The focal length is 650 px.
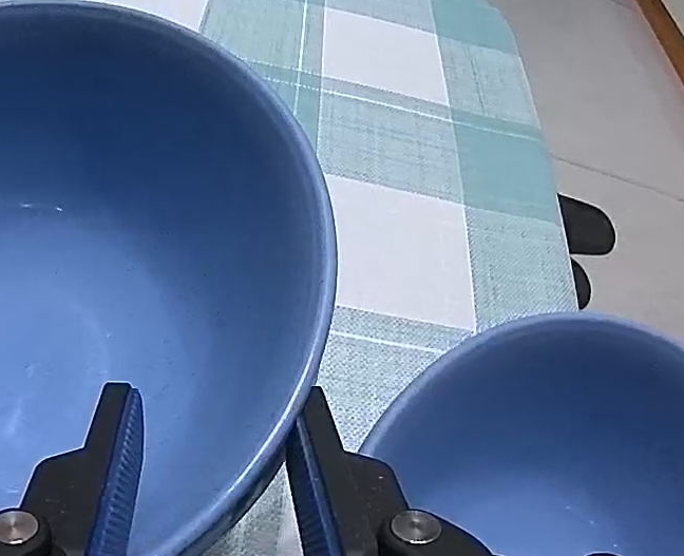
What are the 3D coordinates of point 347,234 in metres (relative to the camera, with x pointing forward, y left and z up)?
(0.290, -0.003, 0.019)

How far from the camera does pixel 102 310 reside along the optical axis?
194 mm

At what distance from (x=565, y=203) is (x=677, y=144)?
0.52 m

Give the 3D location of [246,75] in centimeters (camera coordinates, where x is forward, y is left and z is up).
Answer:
(16.2, 2.4, 5.3)

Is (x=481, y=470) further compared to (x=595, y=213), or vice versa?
(x=595, y=213)

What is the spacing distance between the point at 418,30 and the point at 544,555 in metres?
0.33

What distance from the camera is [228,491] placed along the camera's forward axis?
10.7 cm

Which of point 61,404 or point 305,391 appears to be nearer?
point 305,391

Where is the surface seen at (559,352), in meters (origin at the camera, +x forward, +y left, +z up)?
(0.185, -0.065, -0.022)

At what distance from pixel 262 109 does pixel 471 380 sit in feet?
0.29

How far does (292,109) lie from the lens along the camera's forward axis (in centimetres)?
33.0

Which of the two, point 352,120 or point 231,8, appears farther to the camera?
point 231,8

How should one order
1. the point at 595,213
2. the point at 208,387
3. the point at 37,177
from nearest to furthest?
the point at 208,387, the point at 37,177, the point at 595,213

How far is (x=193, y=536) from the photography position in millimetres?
103

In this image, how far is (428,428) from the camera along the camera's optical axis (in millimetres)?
164

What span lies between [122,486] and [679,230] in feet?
4.03

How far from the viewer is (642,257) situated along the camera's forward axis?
103.5cm

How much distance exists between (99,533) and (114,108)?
0.470 ft

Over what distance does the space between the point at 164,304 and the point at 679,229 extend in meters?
1.16

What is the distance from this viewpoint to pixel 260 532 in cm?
20.7

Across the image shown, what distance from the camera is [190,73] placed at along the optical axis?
6.76 inches

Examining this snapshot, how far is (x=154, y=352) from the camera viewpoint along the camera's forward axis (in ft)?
0.61

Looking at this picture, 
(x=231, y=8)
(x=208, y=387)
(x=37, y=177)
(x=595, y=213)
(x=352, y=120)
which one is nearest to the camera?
(x=208, y=387)
